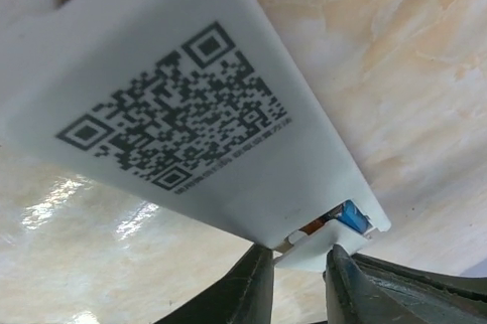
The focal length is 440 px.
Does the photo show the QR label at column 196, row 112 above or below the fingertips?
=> above
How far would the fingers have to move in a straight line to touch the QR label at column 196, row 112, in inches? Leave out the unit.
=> 3.6
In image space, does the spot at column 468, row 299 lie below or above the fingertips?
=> below
